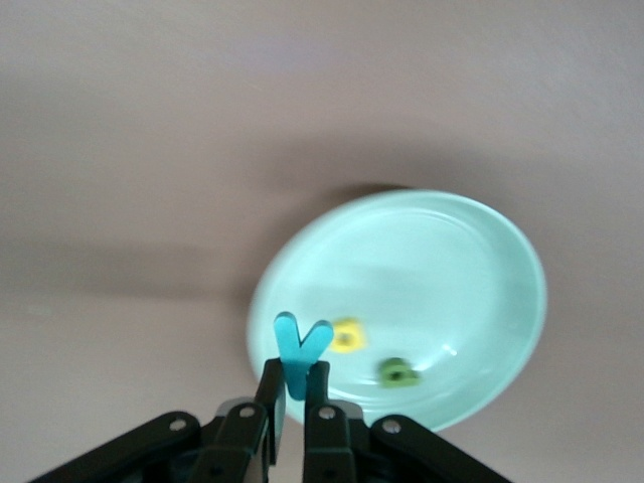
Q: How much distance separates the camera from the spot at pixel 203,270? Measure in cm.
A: approximately 25.6 cm
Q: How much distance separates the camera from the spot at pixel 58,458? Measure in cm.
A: approximately 30.3 cm
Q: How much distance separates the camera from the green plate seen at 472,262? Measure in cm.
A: approximately 26.5 cm
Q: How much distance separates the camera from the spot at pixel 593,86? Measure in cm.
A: approximately 23.7 cm
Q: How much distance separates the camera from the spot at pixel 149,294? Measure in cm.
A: approximately 25.9 cm
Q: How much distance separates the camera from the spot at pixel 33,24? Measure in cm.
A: approximately 19.6 cm
